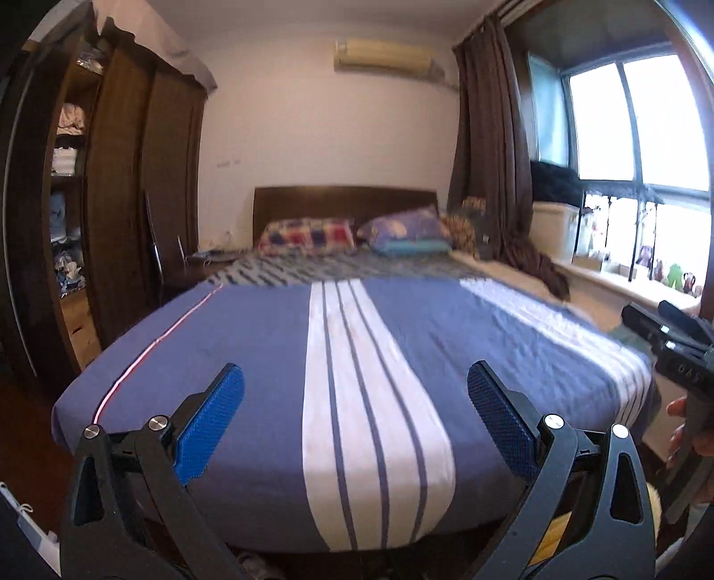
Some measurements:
Q: Give the depth of the spot at x=534, y=220 relative to the camera.
A: That's 1.44 metres.
Q: From this vantage point, how far off is the spot at x=287, y=269?
A: That's 1.44 metres.
Q: Quick one: how much further out is the spot at x=337, y=180 than the spot at x=348, y=507?
A: 1.81 metres farther.
Q: I'd like the distance from the camera to the spot at x=130, y=316.
A: Estimated at 1.22 metres.
Q: Distance from camera: which is greater, the spot at x=326, y=322 or the spot at x=350, y=376?
A: The spot at x=326, y=322 sits farther back.
